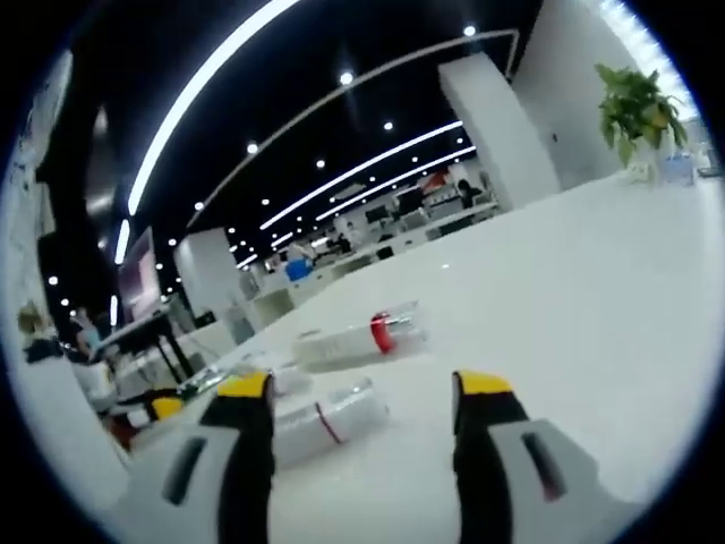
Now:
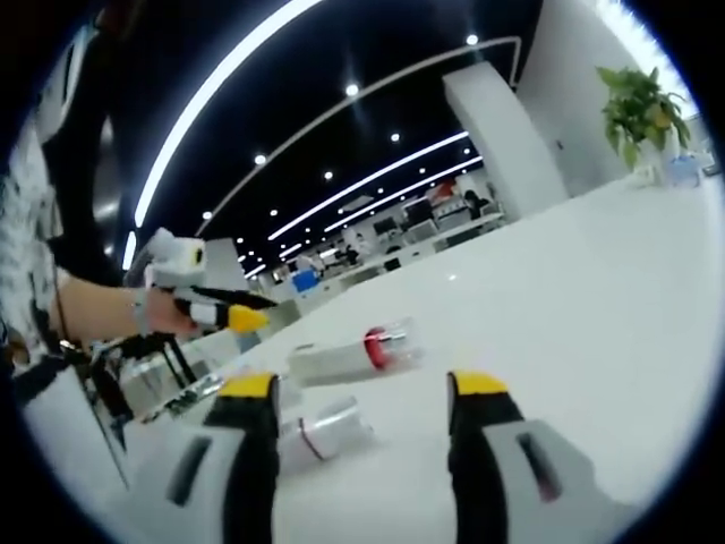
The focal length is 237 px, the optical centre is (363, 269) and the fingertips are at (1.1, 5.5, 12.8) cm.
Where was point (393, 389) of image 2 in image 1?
[400, 373]
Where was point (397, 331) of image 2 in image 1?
[402, 315]
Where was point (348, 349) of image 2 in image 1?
[354, 334]
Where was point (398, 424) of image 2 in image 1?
[407, 407]
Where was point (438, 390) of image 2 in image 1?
[444, 379]
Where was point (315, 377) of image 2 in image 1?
[322, 363]
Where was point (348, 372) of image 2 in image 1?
[355, 356]
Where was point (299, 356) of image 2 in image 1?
[305, 342]
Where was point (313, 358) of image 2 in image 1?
[319, 344]
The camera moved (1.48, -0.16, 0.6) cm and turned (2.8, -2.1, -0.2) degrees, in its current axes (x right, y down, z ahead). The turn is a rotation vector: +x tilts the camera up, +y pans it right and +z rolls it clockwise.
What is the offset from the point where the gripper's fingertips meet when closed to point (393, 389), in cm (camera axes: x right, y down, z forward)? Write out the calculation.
Match in image 1: (400, 373)
Lens distortion: small
Corrected for the turn = (400, 373) rotated by (-2.8, 2.1, 0.2) degrees = (410, 388)
Shift in x = 410 − 393 = 17 px
Pixels from centre = 410 − 363 = 47 px
Depth = (focal length × move right − pixels from centre × move ahead) ÷ shift = (237 × 1.48 − 47 × 0.6) ÷ 17 = (350.76 − 28.2) ÷ 17 = 322.56 ÷ 17 = 19.0 cm
Right of the camera ≈ 2.7 cm
Down from the camera ≈ 10.7 cm
Offset = (right, down, depth) − fingertips = (2.7, 10.7, 19.0) − (1.1, 5.5, 12.8) = (1.6, 5.2, 6.2) cm
Is that point where the fingertips would close? no
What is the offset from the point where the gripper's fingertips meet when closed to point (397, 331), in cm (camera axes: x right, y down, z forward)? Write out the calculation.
Match in image 1: (402, 315)
Lens distortion: small
Corrected for the turn = (402, 315) rotated by (-2.8, 2.1, 0.2) degrees = (411, 328)
Shift in x = 411 − 397 = 14 px
Pixels from centre = 411 − 363 = 48 px
Depth = (focal length × move right − pixels from centre × move ahead) ÷ shift = (237 × 1.48 − 48 × 0.6) ÷ 14 = (350.76 − 28.8) ÷ 14 = 321.96 ÷ 14 = 23.0 cm
Right of the camera ≈ 3.4 cm
Down from the camera ≈ 6.2 cm
Offset = (right, down, depth) − fingertips = (3.4, 6.2, 23.0) − (1.1, 5.5, 12.8) = (2.3, 0.7, 10.2) cm
Is that point where the fingertips would close? no
